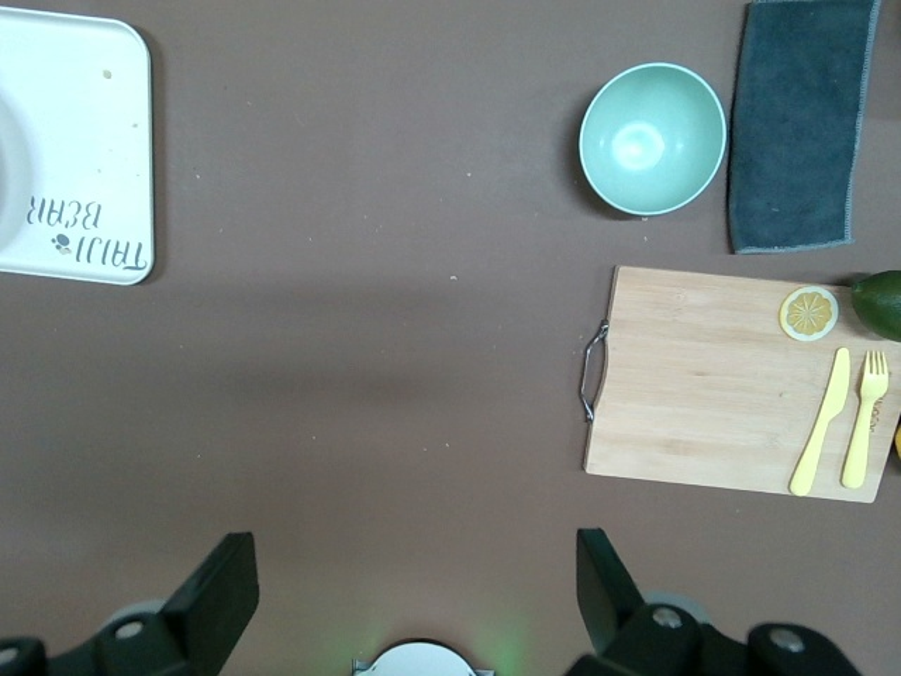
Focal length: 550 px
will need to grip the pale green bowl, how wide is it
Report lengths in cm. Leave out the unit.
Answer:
13.1
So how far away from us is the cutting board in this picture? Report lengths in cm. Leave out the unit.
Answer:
59.6
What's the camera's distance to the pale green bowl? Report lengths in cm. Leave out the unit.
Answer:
53.4
